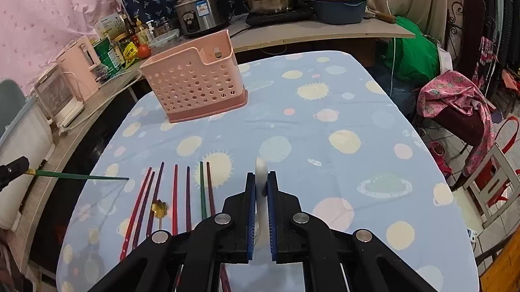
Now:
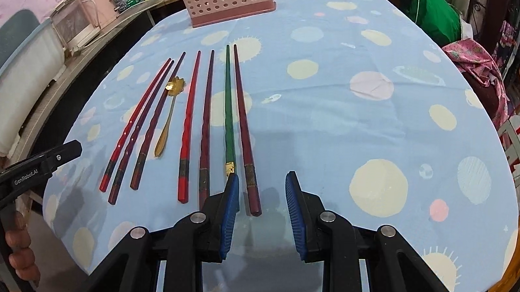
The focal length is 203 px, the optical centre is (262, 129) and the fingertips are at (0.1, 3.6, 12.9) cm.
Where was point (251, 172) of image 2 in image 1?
out of view
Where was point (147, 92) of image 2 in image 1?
[136, 207]
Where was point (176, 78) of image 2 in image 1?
[159, 201]
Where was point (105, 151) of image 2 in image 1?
[109, 260]
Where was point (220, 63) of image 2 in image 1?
[196, 186]
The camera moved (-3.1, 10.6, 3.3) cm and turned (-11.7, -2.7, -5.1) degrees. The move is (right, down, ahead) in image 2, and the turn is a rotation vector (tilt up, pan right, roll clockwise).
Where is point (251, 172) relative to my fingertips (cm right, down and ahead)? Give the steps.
Match in image 1: out of view, so can't triangulate
Estimated depth ≈ 15.4 cm
Right of the camera = (x − centre x) × depth ÷ focal length = (251 − 262) × 15.4 ÷ 203 = -0.8 cm
Down from the camera = (y − centre y) × depth ÷ focal length = (172 − 129) × 15.4 ÷ 203 = 3.3 cm
Offset = (right, down, depth) − fingertips = (-0.8, 3.3, 15.4) − (0.1, 3.6, 12.9) = (-0.9, -0.3, 2.5) cm
Between the fingers? no
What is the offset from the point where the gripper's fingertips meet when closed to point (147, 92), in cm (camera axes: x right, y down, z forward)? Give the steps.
Match in image 1: (136, 207)
Lens distortion: too large to triangulate
Estimated depth ≈ 26.0 cm
Right of the camera ≈ -16.8 cm
Down from the camera ≈ -5.3 cm
Offset = (right, down, depth) − fingertips = (-16.8, -5.3, 26.0) − (0.1, 3.6, 12.9) = (-16.9, -8.9, 13.1) cm
Between the fingers? no
